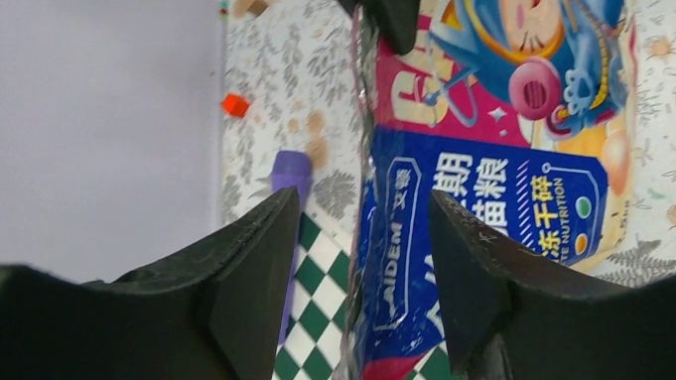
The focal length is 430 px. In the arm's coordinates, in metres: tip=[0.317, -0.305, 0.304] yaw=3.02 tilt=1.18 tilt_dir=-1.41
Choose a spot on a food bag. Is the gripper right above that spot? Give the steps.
Food bag: pixel (500, 107)
Where the gripper would land: (371, 201)
Offset right in the picture: about 0.028 m
Offset up in the picture: about 0.049 m
Picture right, in the arm's axes = (cos(yaw), sin(yaw)) = (cos(3.02), sin(3.02)) = (-0.993, 0.121)
Picture up, in the arm's axes = (-sin(yaw), cos(yaw)) = (-0.121, -0.993)
Move = offset right * picture right + offset up * picture up = 0.028 * (-0.993, 0.121) + 0.049 * (-0.121, -0.993) = (-0.034, -0.045) m
Target = tip + move = (0.317, -0.305) + (-0.034, -0.045) = (0.283, -0.350) m
Distance to move = sqrt((-0.034)^2 + (-0.045)^2) = 0.056 m
Lined up (within 0.02 m)? 0.056 >= 0.02, so no
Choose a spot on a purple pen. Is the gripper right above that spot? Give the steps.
Purple pen: pixel (293, 167)
Where the gripper would land: (371, 201)
Offset right in the picture: about -0.267 m
Offset up in the picture: about 0.072 m
Picture right, in the arm's axes = (cos(yaw), sin(yaw)) = (cos(3.02), sin(3.02)) = (-0.993, 0.121)
Picture up, in the arm's axes = (-sin(yaw), cos(yaw)) = (-0.121, -0.993)
Move = offset right * picture right + offset up * picture up = -0.267 * (-0.993, 0.121) + 0.072 * (-0.121, -0.993) = (0.256, -0.104) m
Target = tip + move = (0.317, -0.305) + (0.256, -0.104) = (0.573, -0.409) m
Distance to move = sqrt(0.256^2 + (-0.104)^2) = 0.276 m
Lined up (within 0.02 m)? 0.276 >= 0.02, so no
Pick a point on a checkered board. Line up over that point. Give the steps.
Checkered board: pixel (308, 354)
Where the gripper would land: (371, 201)
Offset right in the picture: about -0.274 m
Offset up in the picture: about -0.144 m
Picture right, in the arm's axes = (cos(yaw), sin(yaw)) = (cos(3.02), sin(3.02)) = (-0.993, 0.121)
Picture up, in the arm's axes = (-sin(yaw), cos(yaw)) = (-0.121, -0.993)
Move = offset right * picture right + offset up * picture up = -0.274 * (-0.993, 0.121) + (-0.144) * (-0.121, -0.993) = (0.290, 0.110) m
Target = tip + move = (0.317, -0.305) + (0.290, 0.110) = (0.607, -0.195) m
Distance to move = sqrt(0.290^2 + 0.110^2) = 0.310 m
Lined up before the move (within 0.02 m)? 0.310 >= 0.02, so no
